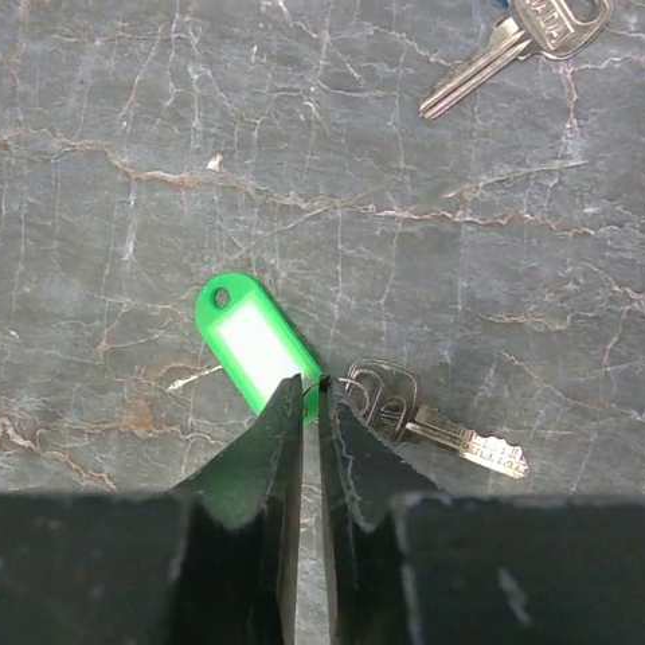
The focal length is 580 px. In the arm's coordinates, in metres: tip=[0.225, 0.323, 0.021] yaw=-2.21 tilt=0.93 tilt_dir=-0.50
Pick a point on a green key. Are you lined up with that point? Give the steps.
Green key: at (258, 339)
Going straight down, the gripper lands at: (319, 386)
Offset right in the image ≈ -0.016 m
Offset up in the image ≈ 0.013 m
Image right, in the arm's axes = (cos(yaw), sin(yaw)) = (cos(-2.21), sin(-2.21)) = (-0.597, -0.803)
Image up, in the arm's axes = (-sin(yaw), cos(yaw)) = (0.803, -0.597)
Move = offset right × image right + offset up × image up = -0.016 × (-0.597, -0.803) + 0.013 × (0.803, -0.597) = (0.020, 0.005) m
New position = tip + move = (0.225, 0.323) + (0.020, 0.005) = (0.245, 0.328) m
Distance to move = √(0.020² + 0.005²) = 0.021 m
Lined up (within 0.02 m)? 0.021 ≥ 0.02, so no
